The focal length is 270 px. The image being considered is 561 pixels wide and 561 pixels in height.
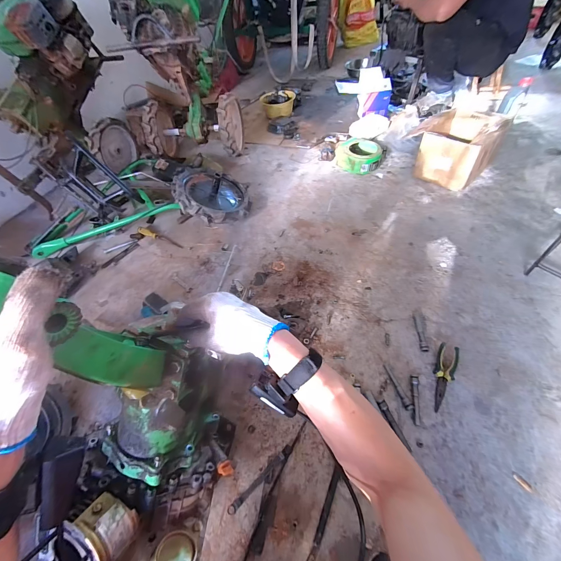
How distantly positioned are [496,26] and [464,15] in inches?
6.99

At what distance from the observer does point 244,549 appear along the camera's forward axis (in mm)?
577

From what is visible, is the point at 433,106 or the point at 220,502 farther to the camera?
the point at 433,106

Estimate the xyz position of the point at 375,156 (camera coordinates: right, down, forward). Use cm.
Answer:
(48.6, -63.6, 139.8)

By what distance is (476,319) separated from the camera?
2.942 ft

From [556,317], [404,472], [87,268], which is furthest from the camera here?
[87,268]

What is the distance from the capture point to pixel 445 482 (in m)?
0.640

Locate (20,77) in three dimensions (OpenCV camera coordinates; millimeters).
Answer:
(-967, -751, 975)

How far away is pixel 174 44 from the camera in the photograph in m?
1.121

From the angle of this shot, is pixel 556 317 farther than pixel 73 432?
Yes

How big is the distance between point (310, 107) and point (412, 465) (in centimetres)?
227.7

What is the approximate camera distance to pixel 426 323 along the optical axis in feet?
2.933

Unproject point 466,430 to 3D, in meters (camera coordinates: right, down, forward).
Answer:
(0.479, 0.389, 0.700)

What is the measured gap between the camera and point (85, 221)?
114.7cm

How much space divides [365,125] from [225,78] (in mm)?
1280

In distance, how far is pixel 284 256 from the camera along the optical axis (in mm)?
1108

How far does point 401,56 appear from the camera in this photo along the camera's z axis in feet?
5.885

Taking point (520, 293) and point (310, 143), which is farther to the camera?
point (310, 143)

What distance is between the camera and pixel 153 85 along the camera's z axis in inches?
69.71

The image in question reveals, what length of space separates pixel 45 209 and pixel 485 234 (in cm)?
199.2

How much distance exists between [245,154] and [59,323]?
158.3cm

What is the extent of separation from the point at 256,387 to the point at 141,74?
7.234ft

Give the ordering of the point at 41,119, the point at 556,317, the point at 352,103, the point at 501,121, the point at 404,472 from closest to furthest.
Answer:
the point at 404,472 < the point at 556,317 < the point at 41,119 < the point at 501,121 < the point at 352,103
